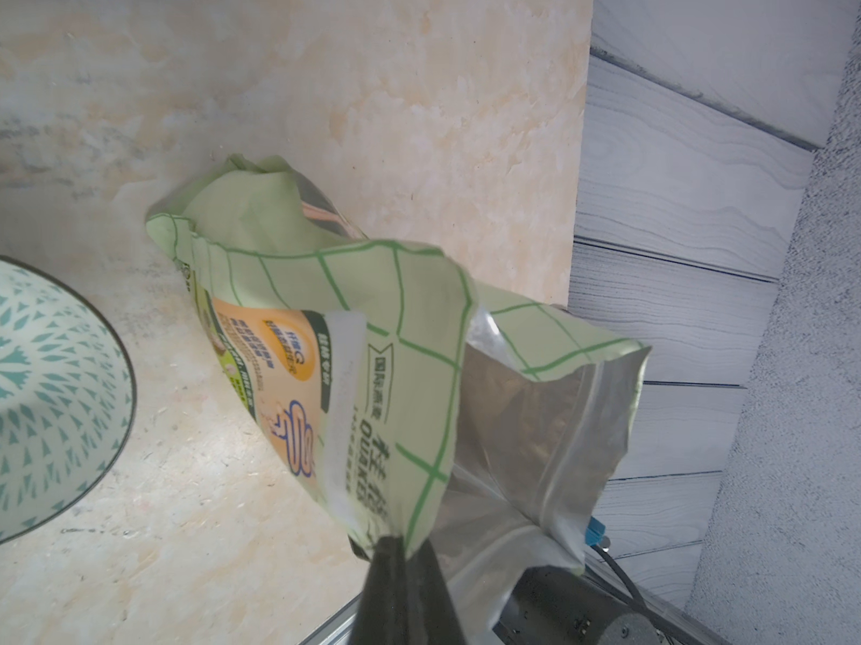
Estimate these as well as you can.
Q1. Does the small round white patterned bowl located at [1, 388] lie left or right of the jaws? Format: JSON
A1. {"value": "left"}

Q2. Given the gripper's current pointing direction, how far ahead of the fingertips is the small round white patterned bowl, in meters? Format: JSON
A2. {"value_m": 0.084}

